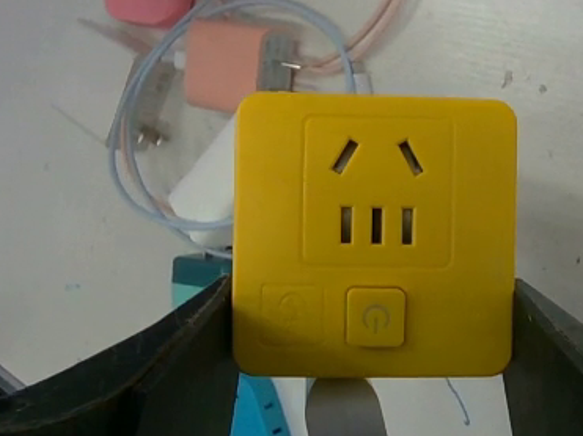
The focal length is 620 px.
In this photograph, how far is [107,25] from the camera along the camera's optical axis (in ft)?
1.259

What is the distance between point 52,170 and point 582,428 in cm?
39.1

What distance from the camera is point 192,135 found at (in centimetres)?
34.3

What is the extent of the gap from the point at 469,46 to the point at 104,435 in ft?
0.722

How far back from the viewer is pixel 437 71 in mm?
257

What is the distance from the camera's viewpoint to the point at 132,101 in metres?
0.338

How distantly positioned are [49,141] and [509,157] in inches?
14.13

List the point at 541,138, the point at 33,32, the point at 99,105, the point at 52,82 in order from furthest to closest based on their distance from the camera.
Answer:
1. the point at 33,32
2. the point at 52,82
3. the point at 99,105
4. the point at 541,138

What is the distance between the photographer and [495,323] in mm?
123

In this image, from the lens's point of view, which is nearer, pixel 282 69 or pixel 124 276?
pixel 282 69

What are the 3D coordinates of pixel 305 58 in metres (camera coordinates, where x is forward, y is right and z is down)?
(0.298, 0.007, -0.076)

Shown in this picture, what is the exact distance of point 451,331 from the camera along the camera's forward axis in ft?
0.405

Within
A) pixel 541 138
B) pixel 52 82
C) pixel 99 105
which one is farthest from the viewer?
pixel 52 82

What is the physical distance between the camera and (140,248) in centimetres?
37.0

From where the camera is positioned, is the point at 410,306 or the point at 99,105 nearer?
the point at 410,306

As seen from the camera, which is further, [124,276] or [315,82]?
[124,276]

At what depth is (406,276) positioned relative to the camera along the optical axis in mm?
124

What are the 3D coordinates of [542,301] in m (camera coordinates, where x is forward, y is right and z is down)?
(0.118, 0.050, 0.017)

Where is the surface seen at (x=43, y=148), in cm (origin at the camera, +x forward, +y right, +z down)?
(42.4, -15.9, -4.5)

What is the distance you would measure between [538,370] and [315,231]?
51 mm

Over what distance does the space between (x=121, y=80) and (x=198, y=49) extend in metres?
0.065

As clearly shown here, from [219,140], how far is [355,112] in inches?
5.60

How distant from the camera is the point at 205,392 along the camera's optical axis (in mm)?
114
